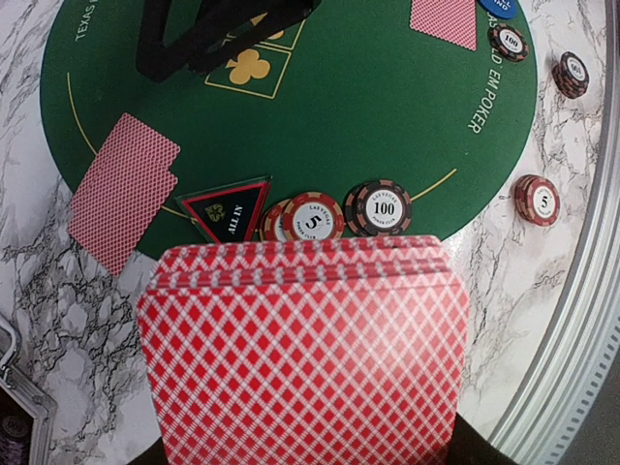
<question>Roughly how far is the spot at pixel (501, 350) from the spot at pixel (84, 446) in the actual scene?</question>
<answer>380 mm.</answer>
<question>Between the spot at pixel (193, 62) and the spot at pixel (84, 446), how much farther out is the latter?</question>
<answer>41 mm.</answer>
<question>Where along the depth axis is the spot at pixel (484, 234), counting from the camera?</question>
<answer>231 mm.</answer>
<question>How much is the distance from the spot at pixel (193, 62) to the spot at pixel (449, 137)?</question>
<answer>188 mm.</answer>
<question>how far apart the spot at pixel (358, 158) and the spot at pixel (484, 234)</question>
<answer>114 mm.</answer>
